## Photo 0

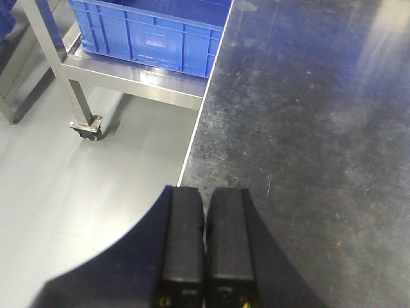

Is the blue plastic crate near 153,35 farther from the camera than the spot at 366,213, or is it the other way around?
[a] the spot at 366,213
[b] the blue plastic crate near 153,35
[b]
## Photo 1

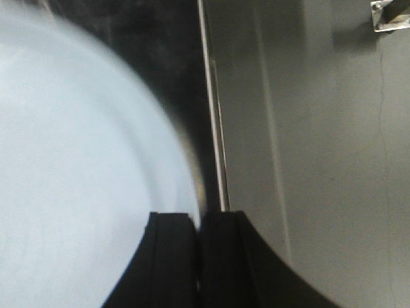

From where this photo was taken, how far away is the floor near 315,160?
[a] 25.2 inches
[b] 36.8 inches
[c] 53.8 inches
[b]
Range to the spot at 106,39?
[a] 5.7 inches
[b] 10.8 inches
[a]
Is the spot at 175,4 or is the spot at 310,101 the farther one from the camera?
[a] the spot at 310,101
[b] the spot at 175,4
[a]
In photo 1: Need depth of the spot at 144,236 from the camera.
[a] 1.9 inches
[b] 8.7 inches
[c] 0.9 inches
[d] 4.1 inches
[d]
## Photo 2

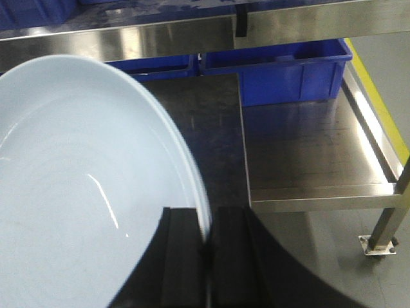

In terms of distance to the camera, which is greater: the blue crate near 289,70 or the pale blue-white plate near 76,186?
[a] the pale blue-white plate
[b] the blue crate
[b]
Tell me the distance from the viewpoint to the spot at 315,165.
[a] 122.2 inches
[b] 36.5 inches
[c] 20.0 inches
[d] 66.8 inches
[b]
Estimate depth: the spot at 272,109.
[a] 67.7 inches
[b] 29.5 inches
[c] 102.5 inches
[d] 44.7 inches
[d]
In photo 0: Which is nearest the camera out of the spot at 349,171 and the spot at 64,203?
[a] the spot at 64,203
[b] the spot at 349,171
[b]
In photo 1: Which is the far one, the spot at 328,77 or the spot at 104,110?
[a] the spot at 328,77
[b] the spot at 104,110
[a]
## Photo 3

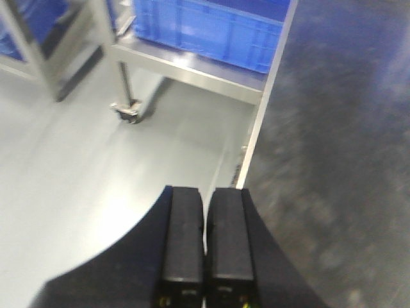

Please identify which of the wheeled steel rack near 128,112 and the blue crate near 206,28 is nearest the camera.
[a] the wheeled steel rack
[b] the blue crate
[b]
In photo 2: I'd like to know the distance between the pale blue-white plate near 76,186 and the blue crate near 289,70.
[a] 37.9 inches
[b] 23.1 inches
[a]
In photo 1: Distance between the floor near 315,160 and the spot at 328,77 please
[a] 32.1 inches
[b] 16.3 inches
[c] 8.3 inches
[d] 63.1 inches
[c]
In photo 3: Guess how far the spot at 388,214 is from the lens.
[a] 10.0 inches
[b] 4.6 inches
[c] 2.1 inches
[a]
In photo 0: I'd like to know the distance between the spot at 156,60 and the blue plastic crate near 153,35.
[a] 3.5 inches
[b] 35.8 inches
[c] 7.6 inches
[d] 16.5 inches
[a]
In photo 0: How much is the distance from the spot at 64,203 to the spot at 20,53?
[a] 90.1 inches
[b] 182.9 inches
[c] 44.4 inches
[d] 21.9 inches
[d]
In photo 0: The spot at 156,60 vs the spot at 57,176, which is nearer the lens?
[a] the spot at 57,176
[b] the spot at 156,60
[b]
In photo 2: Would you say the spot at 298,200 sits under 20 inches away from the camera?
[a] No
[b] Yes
[a]
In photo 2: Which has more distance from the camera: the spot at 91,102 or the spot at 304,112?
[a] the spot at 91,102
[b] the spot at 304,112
[b]
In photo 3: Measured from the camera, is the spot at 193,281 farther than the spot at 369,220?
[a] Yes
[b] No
[b]
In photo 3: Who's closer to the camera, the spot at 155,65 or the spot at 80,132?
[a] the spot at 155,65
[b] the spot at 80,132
[a]
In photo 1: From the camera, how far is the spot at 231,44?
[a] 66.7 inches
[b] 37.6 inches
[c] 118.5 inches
[b]
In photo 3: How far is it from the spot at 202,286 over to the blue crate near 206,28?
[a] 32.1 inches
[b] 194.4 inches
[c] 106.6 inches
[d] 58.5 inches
[a]
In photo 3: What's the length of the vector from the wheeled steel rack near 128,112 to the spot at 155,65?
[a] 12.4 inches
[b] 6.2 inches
[a]
